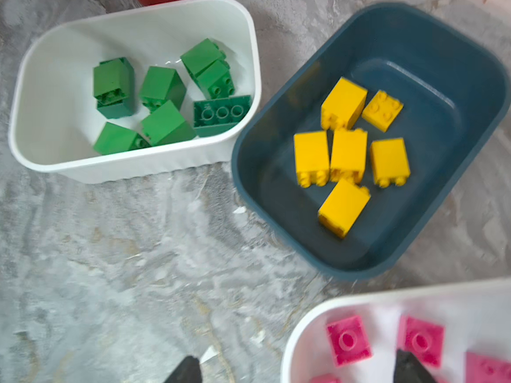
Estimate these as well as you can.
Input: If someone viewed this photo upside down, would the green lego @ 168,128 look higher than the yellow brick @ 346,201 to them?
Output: no
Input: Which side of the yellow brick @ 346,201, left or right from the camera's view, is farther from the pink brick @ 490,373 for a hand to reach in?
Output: left
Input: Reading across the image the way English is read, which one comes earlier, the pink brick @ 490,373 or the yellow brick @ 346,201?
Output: the yellow brick
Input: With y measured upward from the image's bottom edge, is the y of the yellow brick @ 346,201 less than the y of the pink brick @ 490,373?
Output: no
